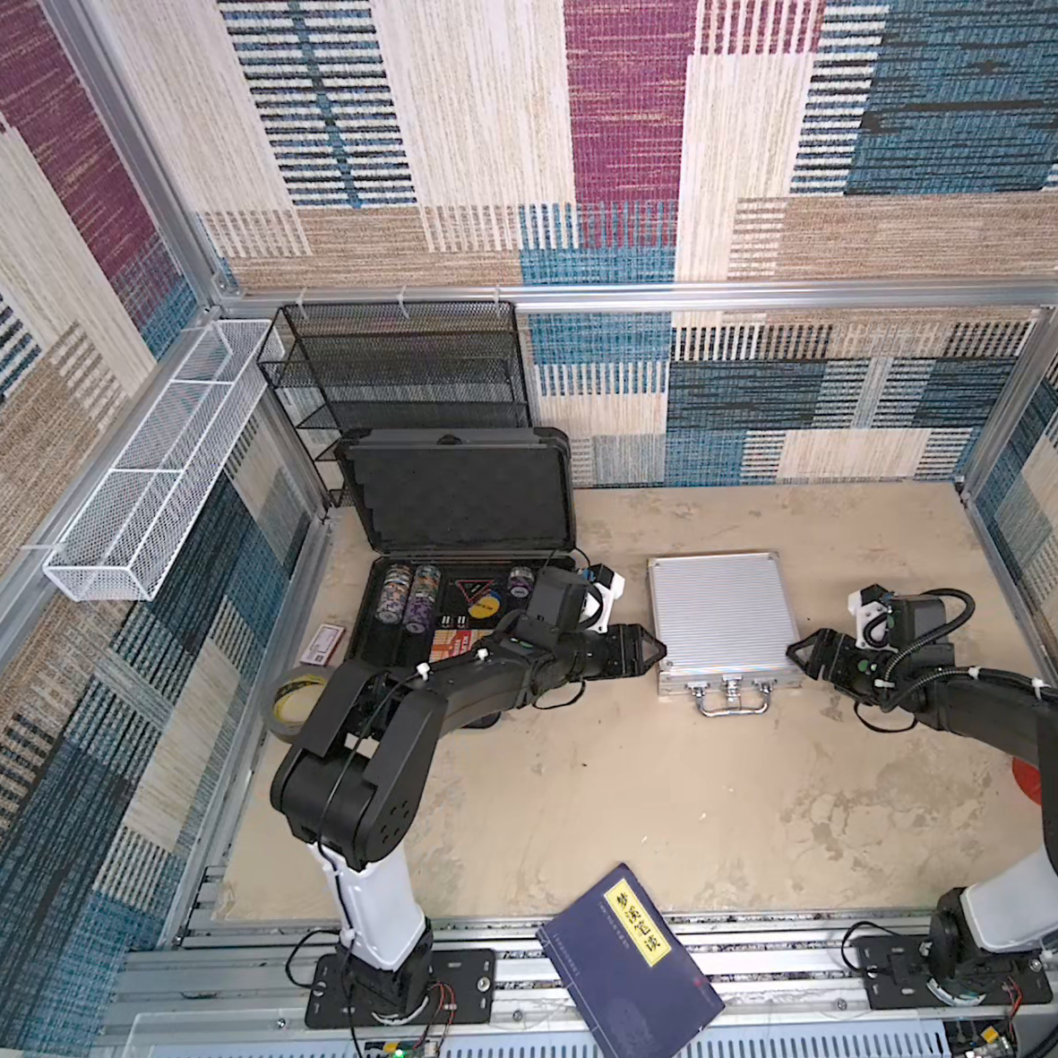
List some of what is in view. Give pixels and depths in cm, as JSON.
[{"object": "multicolour poker chip row", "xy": [408, 591], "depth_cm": 105.3}, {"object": "black wire shelf rack", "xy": [332, 374], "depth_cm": 107.6}, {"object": "dark blue book", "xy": [626, 975], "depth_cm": 75.6}, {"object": "small pink card packet", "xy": [324, 640], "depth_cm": 103.2}, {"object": "red triangle card", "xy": [472, 589], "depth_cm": 107.5}]
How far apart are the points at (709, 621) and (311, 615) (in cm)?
63.2
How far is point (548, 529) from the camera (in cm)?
105.4
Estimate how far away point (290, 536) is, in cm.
118.2
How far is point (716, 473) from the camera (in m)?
1.257
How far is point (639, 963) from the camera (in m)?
0.759
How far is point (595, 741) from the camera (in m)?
0.936
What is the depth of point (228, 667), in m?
0.985
